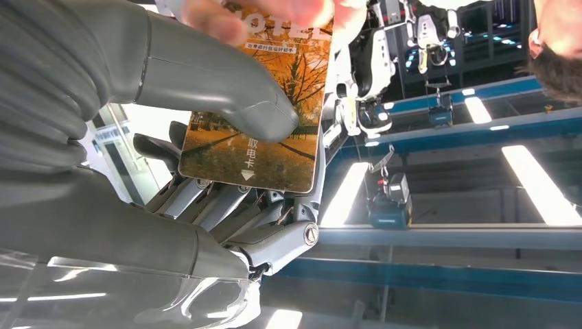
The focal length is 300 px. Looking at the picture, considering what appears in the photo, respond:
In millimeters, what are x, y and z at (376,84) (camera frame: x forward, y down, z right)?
(1833, -518, 537)

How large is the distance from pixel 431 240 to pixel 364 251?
21.42 inches

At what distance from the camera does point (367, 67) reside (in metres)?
1.762

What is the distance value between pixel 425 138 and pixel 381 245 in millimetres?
2208

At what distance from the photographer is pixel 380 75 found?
1.831m

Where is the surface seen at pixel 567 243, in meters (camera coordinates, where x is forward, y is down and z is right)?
(1.751, 0.452, 1.659)

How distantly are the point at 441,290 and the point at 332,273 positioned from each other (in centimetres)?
77.1

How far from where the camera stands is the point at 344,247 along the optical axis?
2.582m

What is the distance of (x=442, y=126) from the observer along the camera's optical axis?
4.034m

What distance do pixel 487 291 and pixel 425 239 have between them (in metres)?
0.508

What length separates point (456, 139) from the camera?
3.818m

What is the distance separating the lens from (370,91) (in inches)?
72.79

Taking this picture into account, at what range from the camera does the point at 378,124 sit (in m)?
2.028

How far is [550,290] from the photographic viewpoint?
1643mm
